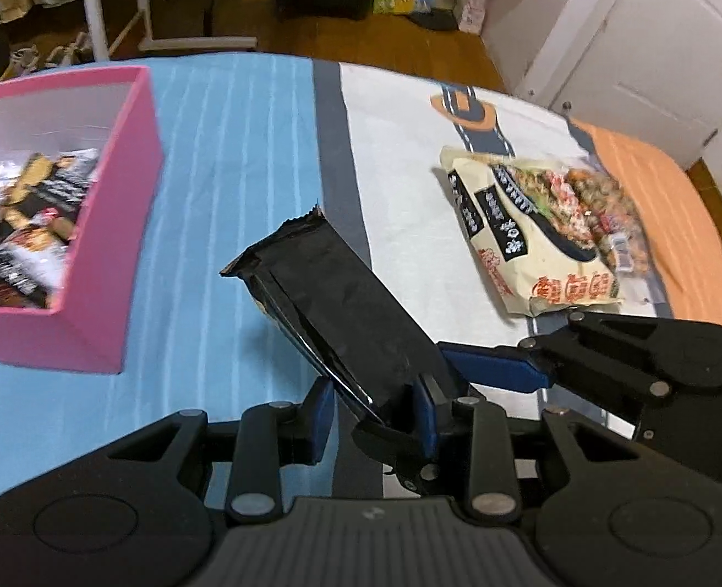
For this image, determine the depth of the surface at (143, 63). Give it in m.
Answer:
0.398 metres
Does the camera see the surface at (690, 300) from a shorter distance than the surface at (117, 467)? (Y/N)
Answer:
N
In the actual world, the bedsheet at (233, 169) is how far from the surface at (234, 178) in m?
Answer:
0.010 metres
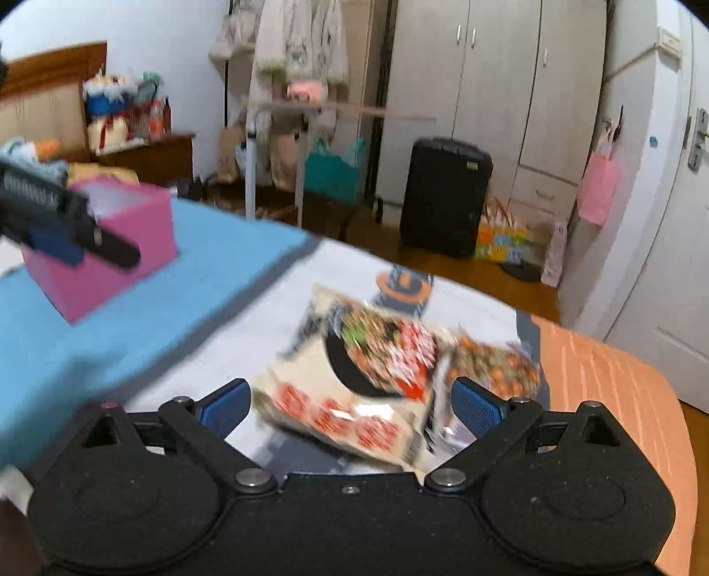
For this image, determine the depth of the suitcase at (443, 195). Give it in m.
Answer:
1.405 metres
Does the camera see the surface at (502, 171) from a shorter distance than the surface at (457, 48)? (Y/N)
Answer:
N
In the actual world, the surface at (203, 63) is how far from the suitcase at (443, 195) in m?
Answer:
1.548 metres
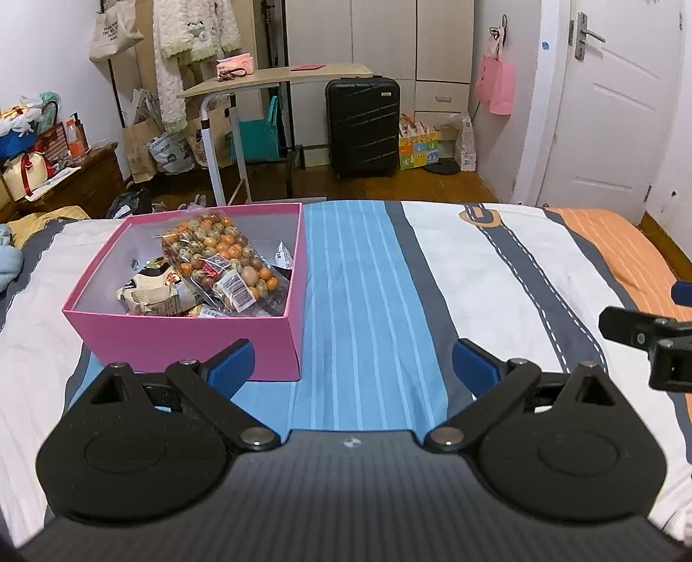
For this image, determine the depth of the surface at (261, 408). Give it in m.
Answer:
0.316 metres
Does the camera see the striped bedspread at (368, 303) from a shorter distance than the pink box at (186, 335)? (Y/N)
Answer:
N
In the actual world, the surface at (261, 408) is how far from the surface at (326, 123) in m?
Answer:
1.661 metres
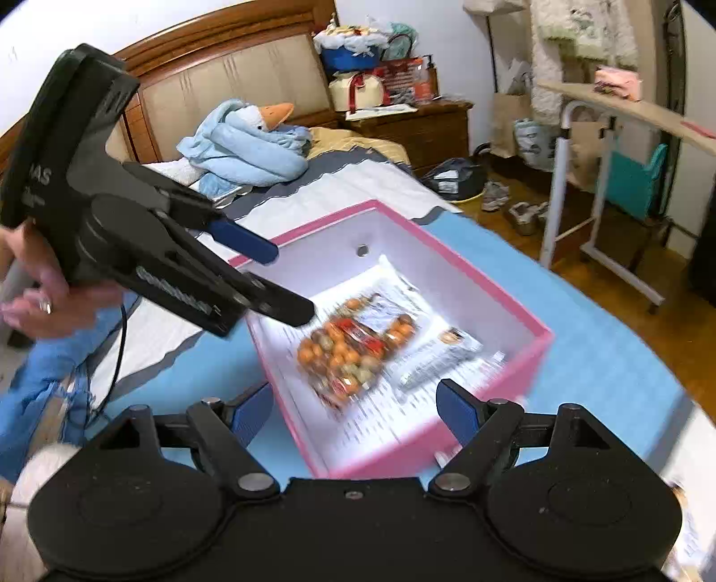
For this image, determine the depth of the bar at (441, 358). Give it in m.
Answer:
0.343 metres
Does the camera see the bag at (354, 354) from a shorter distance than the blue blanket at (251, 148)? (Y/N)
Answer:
Y
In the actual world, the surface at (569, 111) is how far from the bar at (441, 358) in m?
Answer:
0.707 metres
